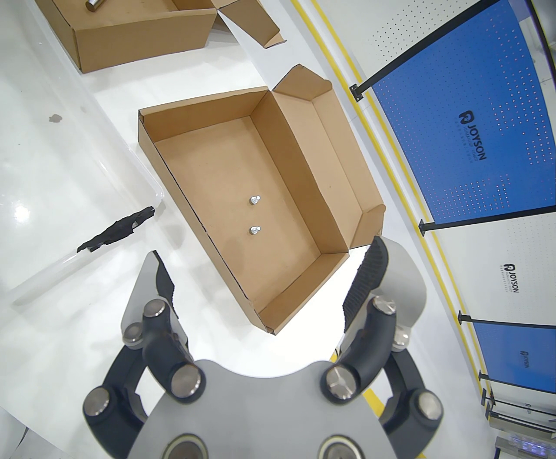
closer to viewer the surface at (479, 155) vs the surface at (490, 300) = surface at (479, 155)
the surface at (475, 362) distance from lens (centimeters) = 244.5
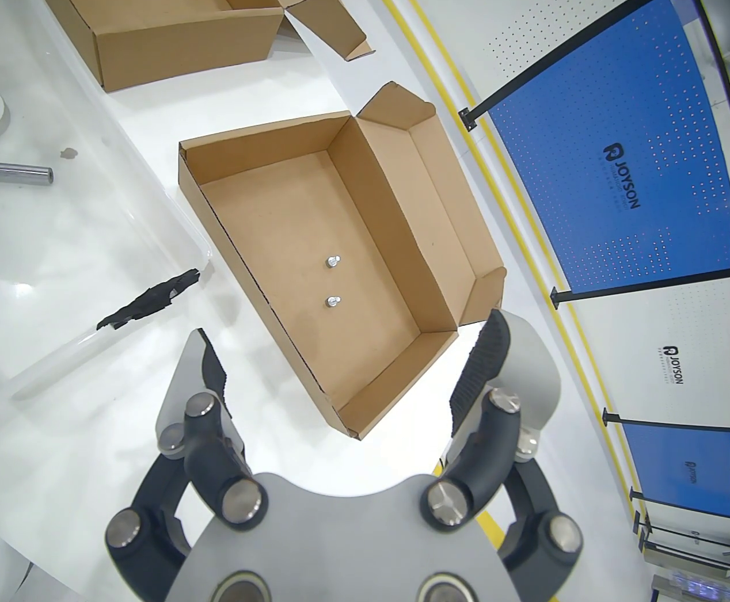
closer to viewer the surface at (424, 90) vs the surface at (584, 301) = surface at (424, 90)
the surface at (203, 491) distance from lens (centimeters) = 5.9
